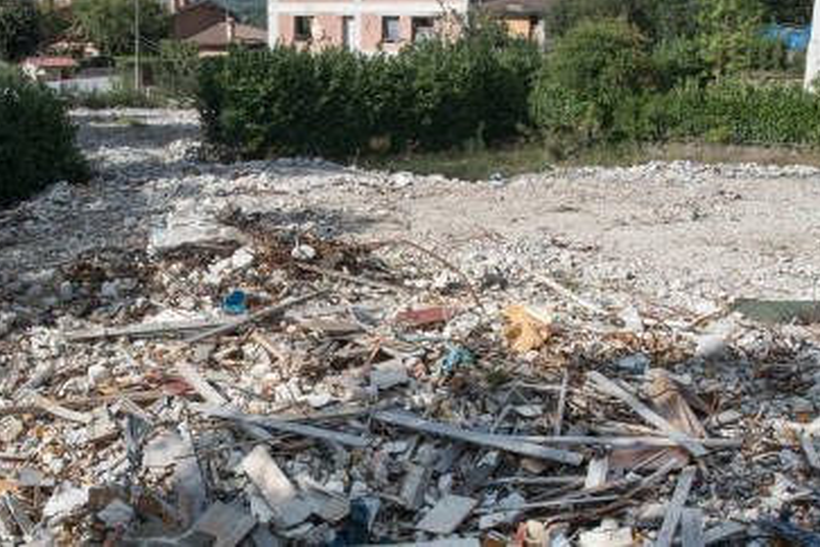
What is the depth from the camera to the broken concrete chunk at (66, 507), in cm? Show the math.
Edges: (42, 513), (90, 488)
True span parallel to the image plane ≈ 29.0 cm
Apparent span = √((90 - 42)² + (513 - 488)²) = 54 px
Focal length ≈ 910 px
Distance from the camera = focal length · true span / apparent span = 910 · 29.0 / 54 = 488.7 cm
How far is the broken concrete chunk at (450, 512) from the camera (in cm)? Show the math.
Edges: (416, 528), (477, 501)
True span parallel to the image plane ≈ 34.7 cm
Apparent span = √((477 - 416)² + (528 - 501)²) = 67 px
Distance from the camera = focal length · true span / apparent span = 910 · 34.7 / 67 = 471.3 cm
